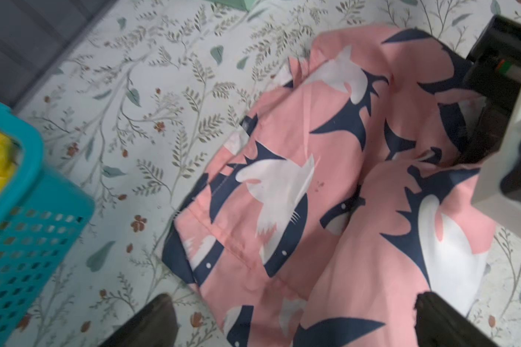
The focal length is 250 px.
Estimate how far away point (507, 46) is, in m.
0.13
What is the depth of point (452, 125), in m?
0.20
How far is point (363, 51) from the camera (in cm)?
24.3
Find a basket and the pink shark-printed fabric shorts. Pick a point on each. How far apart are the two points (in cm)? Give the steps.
Basket: pixel (38, 205), depth ≈ 19.5 cm
Pink shark-printed fabric shorts: pixel (326, 222), depth ≈ 22.0 cm
Gap across the image ≈ 23.1 cm
Depth gap = 22.0 - 19.5 = 2.5 cm
Distance = √(gap across the image² + depth gap²) = √(23.1² + 2.5²) = 23.2 cm
